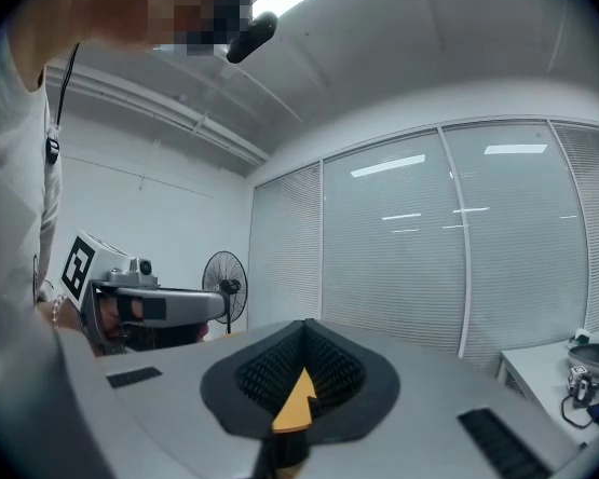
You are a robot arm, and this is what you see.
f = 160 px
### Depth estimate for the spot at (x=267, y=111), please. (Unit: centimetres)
~200.4 cm

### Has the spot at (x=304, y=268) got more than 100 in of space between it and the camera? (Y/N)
N

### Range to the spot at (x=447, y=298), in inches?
~30.7 in

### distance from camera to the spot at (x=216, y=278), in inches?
~66.3 in

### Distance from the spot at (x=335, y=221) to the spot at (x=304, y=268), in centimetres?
~49.5 cm

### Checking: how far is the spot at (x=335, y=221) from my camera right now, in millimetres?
~1347 mm

